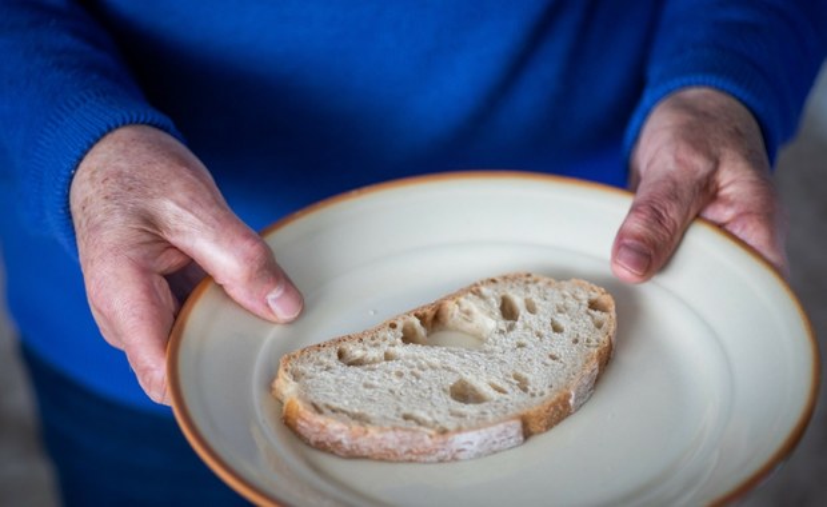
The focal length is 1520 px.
real length of the slice of bread located at (454,372)? Roughly is fine. Answer: My estimate is 14 centimeters.
please estimate depth for the slice of bread located at (454,372)
Roughly is fine. Answer: About 60 centimeters.
